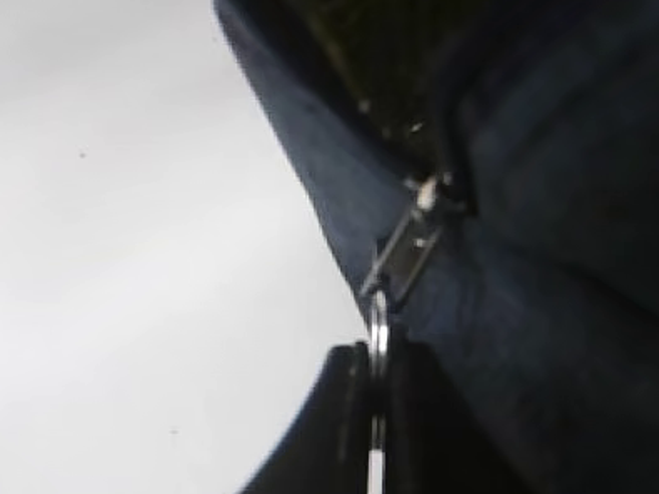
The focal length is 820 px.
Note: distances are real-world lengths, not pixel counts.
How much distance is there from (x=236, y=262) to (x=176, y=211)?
0.076 ft

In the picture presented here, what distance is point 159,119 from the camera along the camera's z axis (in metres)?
0.23

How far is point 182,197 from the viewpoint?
211 millimetres

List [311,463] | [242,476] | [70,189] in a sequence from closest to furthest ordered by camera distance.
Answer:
[311,463]
[242,476]
[70,189]

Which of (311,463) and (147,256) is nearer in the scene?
(311,463)

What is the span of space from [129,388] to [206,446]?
0.02m

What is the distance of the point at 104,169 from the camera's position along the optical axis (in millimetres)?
220

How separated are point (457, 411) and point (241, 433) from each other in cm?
9.1

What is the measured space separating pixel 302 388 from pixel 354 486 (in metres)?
0.10

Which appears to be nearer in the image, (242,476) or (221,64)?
(242,476)

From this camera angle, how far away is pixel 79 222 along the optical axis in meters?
0.21

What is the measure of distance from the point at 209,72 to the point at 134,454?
10.6 centimetres

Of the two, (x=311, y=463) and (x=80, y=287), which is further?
(x=80, y=287)

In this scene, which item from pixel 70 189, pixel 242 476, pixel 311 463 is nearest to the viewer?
pixel 311 463

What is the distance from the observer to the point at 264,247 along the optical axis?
0.20 m

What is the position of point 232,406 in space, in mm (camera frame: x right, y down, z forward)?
(-21, 34, 181)

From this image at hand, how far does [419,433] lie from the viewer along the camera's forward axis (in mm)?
91

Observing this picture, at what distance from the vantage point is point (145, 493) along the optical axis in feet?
0.57

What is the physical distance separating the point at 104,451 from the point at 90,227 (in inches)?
2.29

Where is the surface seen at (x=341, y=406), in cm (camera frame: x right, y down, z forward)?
(0.1, 1.9, 9.7)

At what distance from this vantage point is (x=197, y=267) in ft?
0.66

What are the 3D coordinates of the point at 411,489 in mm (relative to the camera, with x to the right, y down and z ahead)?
(8, 24, 82)

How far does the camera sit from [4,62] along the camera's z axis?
0.806 feet
